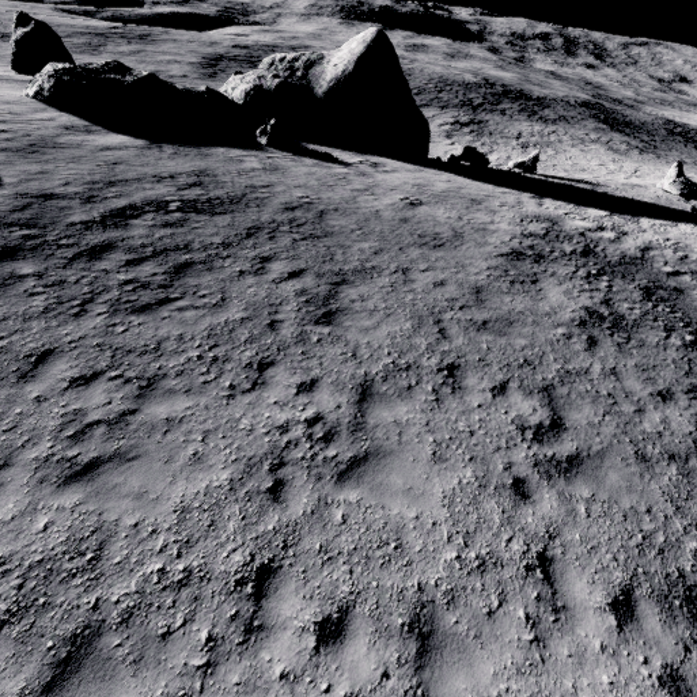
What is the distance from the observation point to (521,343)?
11.0 meters

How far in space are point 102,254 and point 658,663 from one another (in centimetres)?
1289

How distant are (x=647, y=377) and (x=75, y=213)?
15.6 m

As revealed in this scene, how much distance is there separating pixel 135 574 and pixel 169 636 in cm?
89

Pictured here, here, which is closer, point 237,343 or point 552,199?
point 237,343

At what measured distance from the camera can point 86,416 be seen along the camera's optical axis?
7134mm

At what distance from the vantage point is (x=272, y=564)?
19.7 ft

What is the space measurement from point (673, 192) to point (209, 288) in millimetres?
30371

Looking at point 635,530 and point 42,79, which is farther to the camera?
point 42,79

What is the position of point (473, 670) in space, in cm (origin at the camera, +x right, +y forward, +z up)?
(148, 556, -385)

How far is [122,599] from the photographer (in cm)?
532

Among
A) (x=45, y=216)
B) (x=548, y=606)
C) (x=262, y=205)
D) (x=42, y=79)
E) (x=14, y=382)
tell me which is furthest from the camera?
(x=42, y=79)

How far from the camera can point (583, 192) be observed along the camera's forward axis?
2537 cm

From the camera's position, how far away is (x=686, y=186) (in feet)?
91.0

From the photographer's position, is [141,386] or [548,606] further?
[141,386]

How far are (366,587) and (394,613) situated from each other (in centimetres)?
45

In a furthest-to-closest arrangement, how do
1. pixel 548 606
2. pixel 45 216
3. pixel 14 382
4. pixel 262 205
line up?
pixel 262 205 → pixel 45 216 → pixel 14 382 → pixel 548 606

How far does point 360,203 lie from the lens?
53.1 ft

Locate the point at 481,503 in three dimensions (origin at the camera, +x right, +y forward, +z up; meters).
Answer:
(2.13, 7.37, -2.49)

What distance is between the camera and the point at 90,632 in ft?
16.5

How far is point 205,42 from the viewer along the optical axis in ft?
208

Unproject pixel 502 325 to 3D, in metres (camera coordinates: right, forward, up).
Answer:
(3.92, 11.50, 0.63)

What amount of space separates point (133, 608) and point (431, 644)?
12.1 ft
